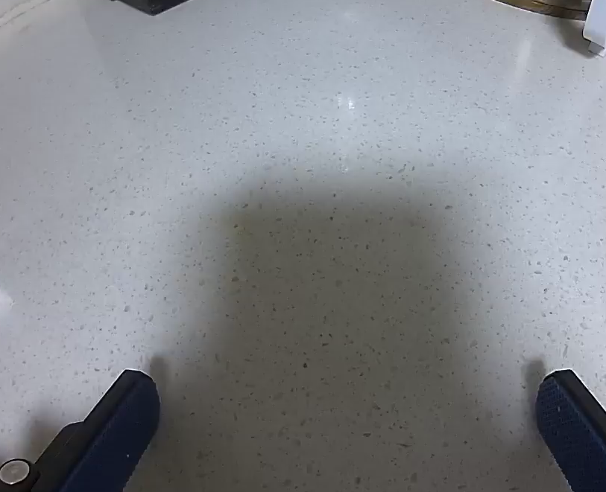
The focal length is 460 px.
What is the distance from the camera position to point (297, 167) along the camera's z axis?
0.159 meters

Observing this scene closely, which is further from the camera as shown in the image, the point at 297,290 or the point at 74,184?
the point at 74,184

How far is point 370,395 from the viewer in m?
0.110

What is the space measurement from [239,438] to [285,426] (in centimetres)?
1.2

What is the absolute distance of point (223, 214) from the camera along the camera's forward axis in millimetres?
148

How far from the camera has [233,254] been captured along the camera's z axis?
138mm

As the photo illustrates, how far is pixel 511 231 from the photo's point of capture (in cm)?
13.6

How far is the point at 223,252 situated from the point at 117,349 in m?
0.043

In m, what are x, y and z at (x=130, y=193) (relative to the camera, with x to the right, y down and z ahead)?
(-0.063, -0.018, 0.158)

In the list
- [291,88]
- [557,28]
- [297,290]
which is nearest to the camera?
[297,290]

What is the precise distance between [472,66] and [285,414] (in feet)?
0.576

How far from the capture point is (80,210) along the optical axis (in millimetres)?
155

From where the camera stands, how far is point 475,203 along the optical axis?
144mm

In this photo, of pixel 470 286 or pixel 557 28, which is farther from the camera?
pixel 557 28

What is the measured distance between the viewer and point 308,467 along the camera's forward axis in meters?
0.100

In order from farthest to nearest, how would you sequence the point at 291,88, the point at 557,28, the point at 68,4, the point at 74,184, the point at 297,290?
1. the point at 68,4
2. the point at 557,28
3. the point at 291,88
4. the point at 74,184
5. the point at 297,290

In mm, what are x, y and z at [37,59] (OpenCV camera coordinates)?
(-171, -115, 239)

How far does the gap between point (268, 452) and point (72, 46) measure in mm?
260

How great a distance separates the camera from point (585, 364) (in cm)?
10.7

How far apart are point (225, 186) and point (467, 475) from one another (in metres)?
0.117

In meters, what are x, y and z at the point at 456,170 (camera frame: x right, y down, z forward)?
(0.054, -0.026, 0.154)

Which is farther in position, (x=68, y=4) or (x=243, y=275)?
(x=68, y=4)

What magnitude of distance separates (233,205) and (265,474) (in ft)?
0.281
